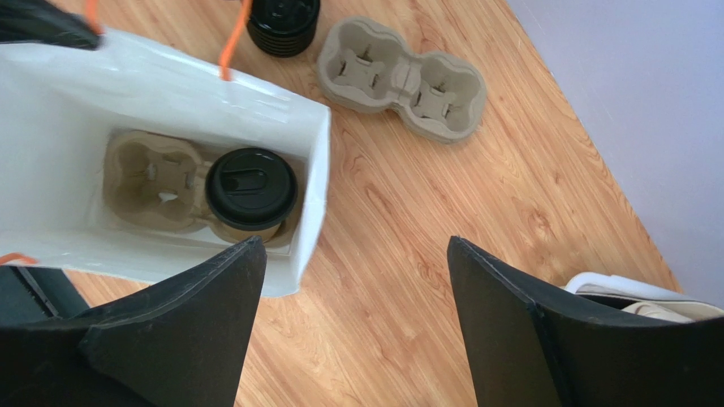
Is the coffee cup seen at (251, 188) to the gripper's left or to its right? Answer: left
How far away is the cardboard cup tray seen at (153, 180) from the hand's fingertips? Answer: 0.324 metres
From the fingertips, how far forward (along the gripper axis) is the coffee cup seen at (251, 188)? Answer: 0.143 metres
